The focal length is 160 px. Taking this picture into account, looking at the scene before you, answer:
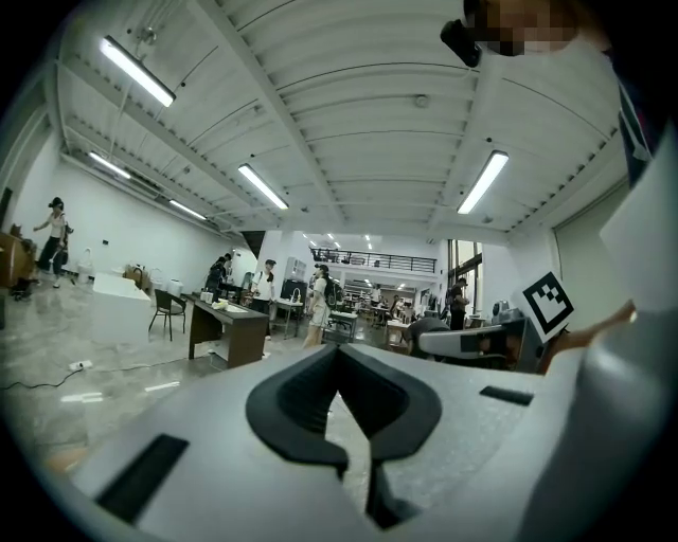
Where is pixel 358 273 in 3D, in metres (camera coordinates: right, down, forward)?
(0.694, 0.238, 4.902)

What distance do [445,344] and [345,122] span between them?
2035 mm

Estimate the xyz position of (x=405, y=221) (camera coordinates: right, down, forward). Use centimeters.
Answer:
(149.7, -96.3, 323.0)

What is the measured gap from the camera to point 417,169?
1832 mm

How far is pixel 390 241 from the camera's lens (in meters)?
4.783

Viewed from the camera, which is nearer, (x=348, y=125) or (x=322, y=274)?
(x=348, y=125)

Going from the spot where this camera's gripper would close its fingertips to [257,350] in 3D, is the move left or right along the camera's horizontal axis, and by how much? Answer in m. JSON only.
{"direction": "left", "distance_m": 0.836}

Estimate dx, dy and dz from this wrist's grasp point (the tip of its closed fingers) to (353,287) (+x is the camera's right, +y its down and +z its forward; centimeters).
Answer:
(53.1, 62.6, 486.8)

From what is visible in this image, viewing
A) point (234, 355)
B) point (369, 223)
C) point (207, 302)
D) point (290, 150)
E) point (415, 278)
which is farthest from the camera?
point (415, 278)

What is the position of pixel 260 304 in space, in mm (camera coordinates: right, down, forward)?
(-1472, 745, 2863)

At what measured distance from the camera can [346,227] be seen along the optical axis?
11.771 ft

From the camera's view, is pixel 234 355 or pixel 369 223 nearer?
pixel 234 355

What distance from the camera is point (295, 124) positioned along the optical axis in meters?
1.401

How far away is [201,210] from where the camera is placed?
341.4cm

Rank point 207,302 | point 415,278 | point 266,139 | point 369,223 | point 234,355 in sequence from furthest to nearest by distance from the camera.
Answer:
point 415,278 → point 369,223 → point 266,139 → point 207,302 → point 234,355

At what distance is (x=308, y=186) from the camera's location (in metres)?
2.633

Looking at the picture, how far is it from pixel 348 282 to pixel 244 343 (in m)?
3.945

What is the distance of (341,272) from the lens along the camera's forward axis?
16.449 ft

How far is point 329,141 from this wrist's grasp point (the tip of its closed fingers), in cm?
220.0

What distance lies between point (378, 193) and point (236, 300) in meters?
4.508

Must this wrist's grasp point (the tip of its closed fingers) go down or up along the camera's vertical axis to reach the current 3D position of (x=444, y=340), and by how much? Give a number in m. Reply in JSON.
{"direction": "down", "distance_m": 0.042}

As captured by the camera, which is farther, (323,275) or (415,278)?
(415,278)

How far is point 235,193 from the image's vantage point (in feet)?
9.016

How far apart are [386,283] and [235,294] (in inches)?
180.16

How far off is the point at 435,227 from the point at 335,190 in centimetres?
223.0

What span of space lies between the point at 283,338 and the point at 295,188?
2.989 meters

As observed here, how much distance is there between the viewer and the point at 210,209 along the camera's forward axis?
352.4 cm
